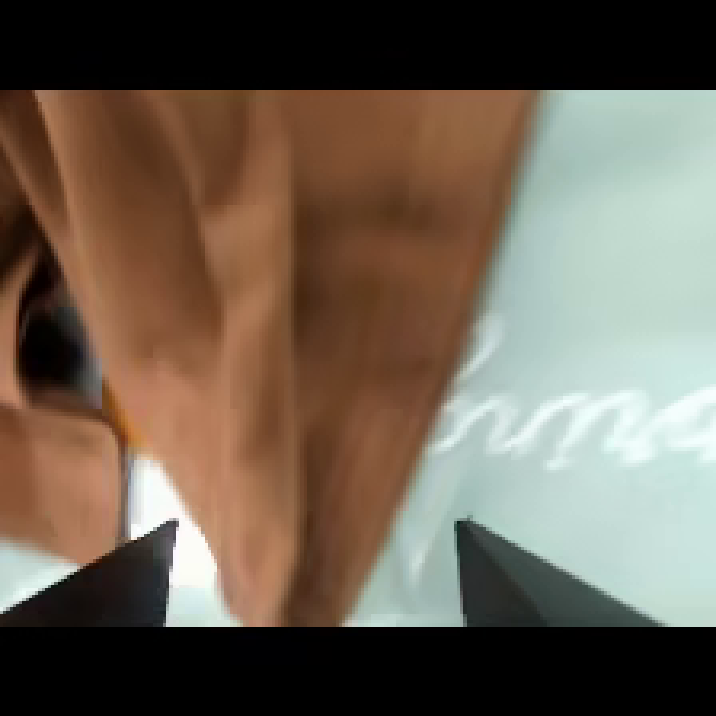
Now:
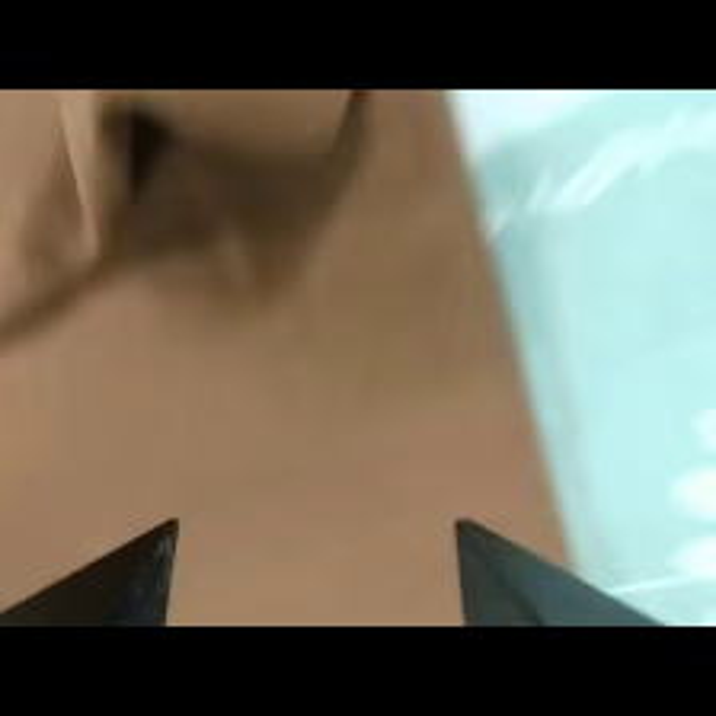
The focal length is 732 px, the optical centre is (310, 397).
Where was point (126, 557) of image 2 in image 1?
on the gripper
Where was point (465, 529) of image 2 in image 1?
on the gripper
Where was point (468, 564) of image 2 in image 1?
on the gripper
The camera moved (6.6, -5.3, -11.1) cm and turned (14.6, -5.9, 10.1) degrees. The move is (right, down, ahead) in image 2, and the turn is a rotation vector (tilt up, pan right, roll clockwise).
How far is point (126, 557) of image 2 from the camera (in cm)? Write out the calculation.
In image 1: it moves with the camera, so can't triangulate
Depth ≈ 16.5 cm
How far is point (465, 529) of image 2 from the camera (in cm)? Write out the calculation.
In image 1: it moves with the camera, so can't triangulate
Depth ≈ 19.0 cm
